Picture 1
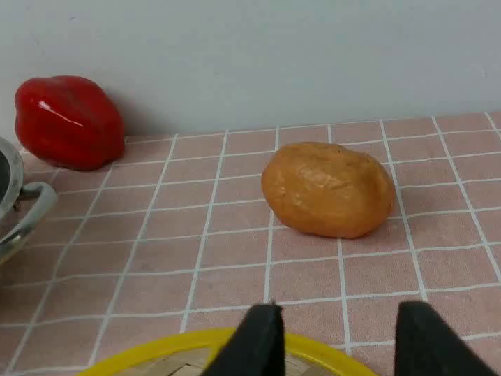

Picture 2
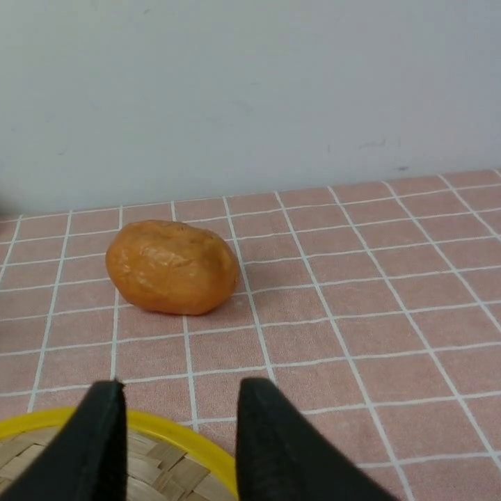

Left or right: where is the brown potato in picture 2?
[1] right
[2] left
2
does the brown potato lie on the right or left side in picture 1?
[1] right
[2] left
1
